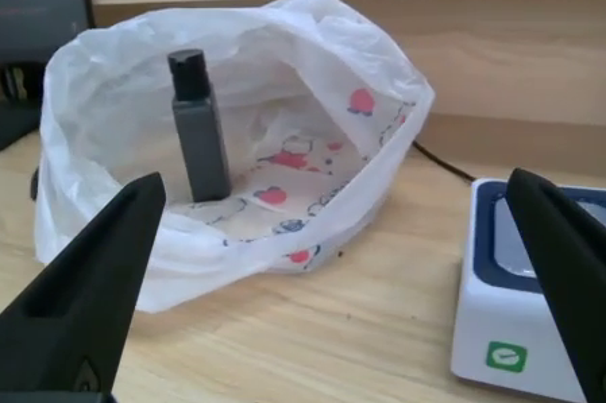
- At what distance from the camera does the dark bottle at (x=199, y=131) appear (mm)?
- 385 millimeters
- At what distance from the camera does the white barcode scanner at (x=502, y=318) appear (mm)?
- 216 millimeters
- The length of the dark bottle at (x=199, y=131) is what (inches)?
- 5.3 inches
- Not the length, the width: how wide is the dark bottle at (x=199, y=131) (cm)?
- 3.6 centimeters
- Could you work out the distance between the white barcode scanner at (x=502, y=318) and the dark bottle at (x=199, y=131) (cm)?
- 28.0 centimeters
